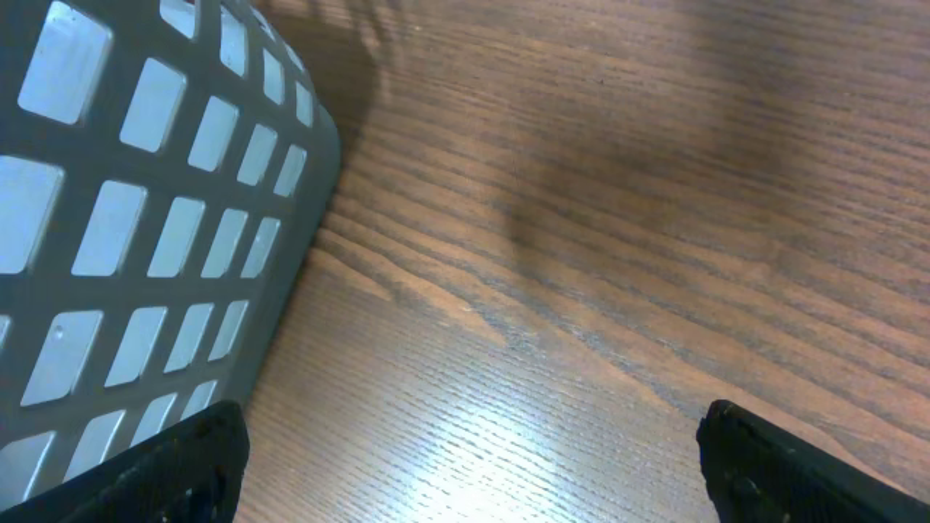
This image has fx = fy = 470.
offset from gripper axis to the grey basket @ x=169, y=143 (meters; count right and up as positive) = [-0.082, 0.045]
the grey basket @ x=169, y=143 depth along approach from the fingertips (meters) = 0.059
